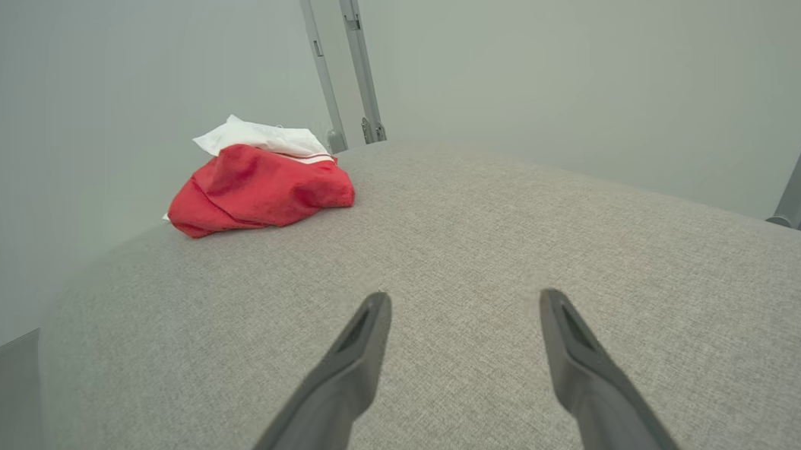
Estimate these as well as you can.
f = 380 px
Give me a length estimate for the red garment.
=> About 0.170 m.
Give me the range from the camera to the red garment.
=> About 0.346 m.
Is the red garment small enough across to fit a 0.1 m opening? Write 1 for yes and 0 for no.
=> 1
